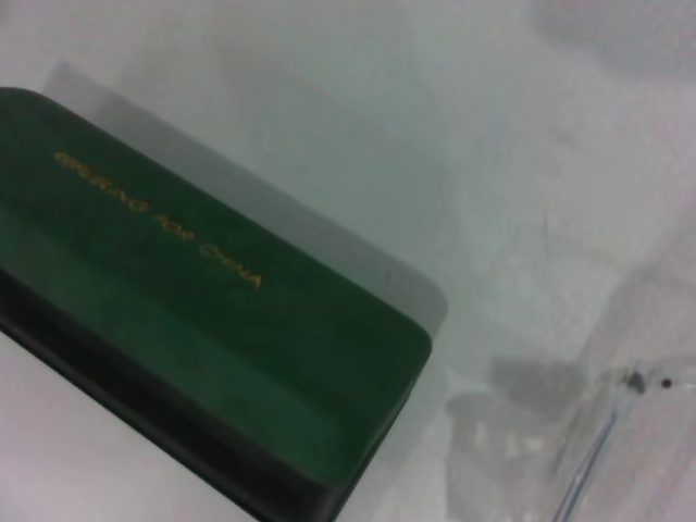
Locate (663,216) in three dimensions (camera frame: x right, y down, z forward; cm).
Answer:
(9.5, -1.4, 20.5)

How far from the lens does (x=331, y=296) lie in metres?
0.186

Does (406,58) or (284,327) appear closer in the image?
(284,327)

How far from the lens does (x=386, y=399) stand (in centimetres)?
16.3

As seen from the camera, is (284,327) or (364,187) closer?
(284,327)

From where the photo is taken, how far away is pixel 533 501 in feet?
0.699

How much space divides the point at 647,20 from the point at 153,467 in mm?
225

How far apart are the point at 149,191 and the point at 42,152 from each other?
0.030 metres

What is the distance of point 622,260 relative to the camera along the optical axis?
20.8 cm

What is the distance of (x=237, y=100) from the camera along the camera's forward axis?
236 millimetres

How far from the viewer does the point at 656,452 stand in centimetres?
20.5

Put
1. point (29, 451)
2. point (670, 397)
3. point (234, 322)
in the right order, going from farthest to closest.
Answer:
point (29, 451)
point (670, 397)
point (234, 322)

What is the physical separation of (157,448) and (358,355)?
11.3 centimetres

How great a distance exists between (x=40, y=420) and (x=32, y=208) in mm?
121

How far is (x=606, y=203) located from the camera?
20.8cm

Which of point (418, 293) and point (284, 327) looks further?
point (418, 293)

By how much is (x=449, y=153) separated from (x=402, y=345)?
0.072 metres

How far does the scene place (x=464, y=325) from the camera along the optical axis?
0.716 feet

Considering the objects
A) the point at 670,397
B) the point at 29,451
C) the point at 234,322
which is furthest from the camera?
the point at 29,451

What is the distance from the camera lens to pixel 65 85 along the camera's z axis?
253mm

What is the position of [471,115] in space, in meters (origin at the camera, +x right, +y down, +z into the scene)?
(0.038, -0.049, 0.217)

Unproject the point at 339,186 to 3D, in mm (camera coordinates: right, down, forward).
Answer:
(-5, -27, 227)

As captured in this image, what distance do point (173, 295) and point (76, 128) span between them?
0.255 ft
